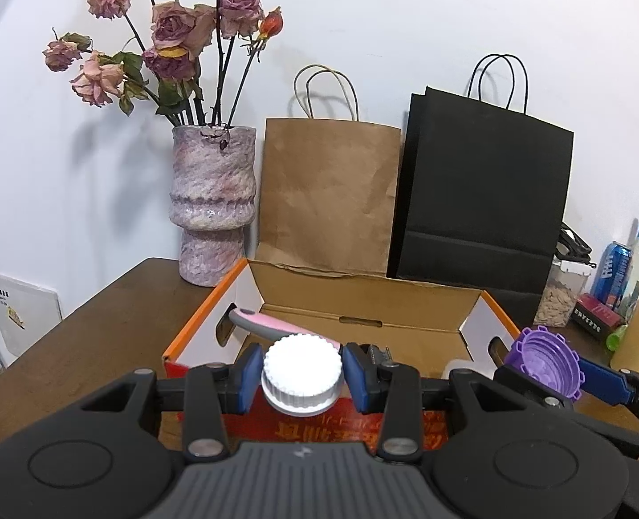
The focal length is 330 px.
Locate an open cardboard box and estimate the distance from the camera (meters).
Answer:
(377,297), 0.428 meters

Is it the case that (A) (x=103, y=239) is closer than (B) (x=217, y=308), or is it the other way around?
(B) (x=217, y=308)

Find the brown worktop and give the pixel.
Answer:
(97,324)

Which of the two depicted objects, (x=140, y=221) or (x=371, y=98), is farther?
(x=140, y=221)

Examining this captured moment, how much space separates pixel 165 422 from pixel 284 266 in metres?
0.244

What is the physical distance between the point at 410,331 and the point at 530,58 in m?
0.521

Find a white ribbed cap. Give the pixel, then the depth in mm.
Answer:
(302, 375), 136 mm

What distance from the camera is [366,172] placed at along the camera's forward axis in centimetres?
45.9

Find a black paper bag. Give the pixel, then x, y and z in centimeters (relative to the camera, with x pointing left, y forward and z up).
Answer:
(480, 199), at (-22.0, 41.3, 8.3)

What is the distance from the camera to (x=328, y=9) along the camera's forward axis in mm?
430

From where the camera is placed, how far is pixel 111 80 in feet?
1.016

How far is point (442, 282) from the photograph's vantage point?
0.450 m

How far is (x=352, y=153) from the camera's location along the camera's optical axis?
0.456 m

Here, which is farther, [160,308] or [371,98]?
[371,98]

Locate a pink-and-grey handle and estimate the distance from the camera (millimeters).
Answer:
(279, 326), 307 millimeters

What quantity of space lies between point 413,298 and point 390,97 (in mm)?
312

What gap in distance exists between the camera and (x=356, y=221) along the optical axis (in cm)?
47.2

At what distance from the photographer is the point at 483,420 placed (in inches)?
2.56

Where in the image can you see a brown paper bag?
(328,195)

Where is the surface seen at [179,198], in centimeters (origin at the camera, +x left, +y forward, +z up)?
(19.3, 42.8, 8.6)

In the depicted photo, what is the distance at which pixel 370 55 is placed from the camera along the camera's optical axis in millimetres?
454

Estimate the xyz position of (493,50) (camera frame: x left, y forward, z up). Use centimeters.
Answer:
(-29.9, 42.6, 35.7)

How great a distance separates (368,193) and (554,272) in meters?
0.330
